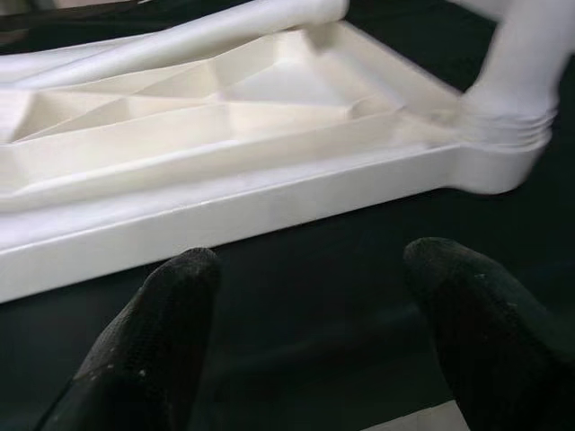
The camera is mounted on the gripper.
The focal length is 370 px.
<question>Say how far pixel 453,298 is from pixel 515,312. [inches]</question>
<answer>0.6 inches</answer>
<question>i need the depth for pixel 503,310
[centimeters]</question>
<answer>6.4 centimeters</answer>
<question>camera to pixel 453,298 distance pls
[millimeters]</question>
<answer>76 millimeters</answer>
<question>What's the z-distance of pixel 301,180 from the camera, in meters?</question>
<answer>0.199 meters</answer>
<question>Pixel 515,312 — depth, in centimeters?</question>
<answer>6.3 centimeters</answer>
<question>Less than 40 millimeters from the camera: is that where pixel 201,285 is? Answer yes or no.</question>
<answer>no</answer>
